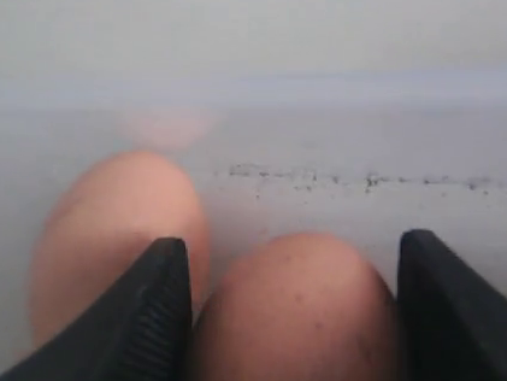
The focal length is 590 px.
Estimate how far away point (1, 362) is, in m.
0.19
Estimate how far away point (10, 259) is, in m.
0.20
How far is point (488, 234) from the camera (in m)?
0.15
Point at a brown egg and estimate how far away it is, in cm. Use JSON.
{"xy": [299, 345], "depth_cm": 9.6}
